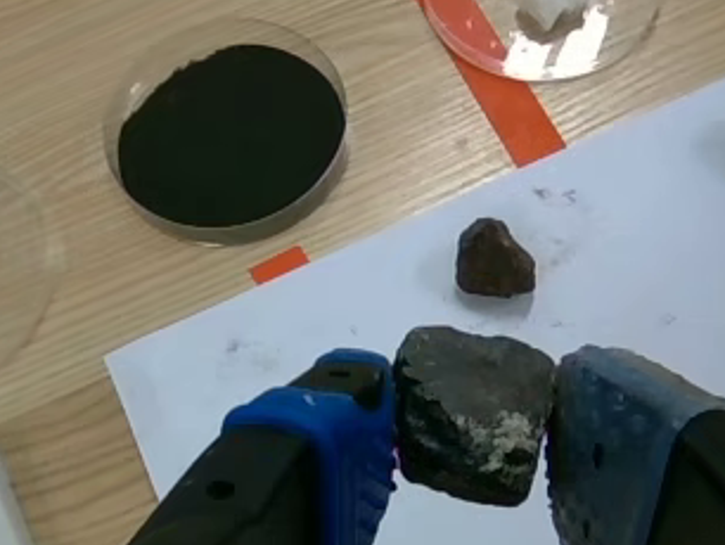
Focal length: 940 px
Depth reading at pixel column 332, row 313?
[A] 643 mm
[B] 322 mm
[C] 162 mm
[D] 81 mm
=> [B]
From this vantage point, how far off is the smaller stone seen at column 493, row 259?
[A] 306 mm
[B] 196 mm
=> [A]
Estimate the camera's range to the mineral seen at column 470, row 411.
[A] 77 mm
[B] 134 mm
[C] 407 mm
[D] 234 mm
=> [B]
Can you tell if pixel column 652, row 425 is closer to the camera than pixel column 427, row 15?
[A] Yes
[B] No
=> [A]
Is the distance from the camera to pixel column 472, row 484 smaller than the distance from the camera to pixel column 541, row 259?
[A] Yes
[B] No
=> [A]
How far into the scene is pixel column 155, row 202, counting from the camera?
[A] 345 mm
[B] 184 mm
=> [A]
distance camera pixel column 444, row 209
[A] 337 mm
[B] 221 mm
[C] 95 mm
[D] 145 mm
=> [A]
